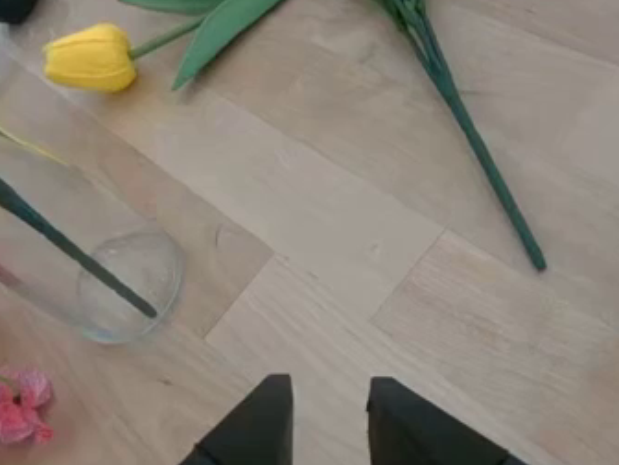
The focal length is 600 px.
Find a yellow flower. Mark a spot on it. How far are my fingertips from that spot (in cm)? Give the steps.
Where the fingertips would meet: at (335, 395), depth ~ 10.9 cm
Yellow flower: at (87, 58), depth ~ 29.6 cm
Forward = object depth - fingertip depth = 29.6 - 10.9 = 18.7 cm
Right of the fingertips ~ -10.5 cm
Down from the fingertips ~ -13.6 cm
Straight-line distance = sqrt(forward**2 + right**2 + down**2) = sqrt(18.7**2 + (-10.5)**2 + (-13.6)**2) = 25.4 cm
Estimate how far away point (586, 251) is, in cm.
21.3
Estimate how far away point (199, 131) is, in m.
0.29
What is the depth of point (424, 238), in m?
0.23
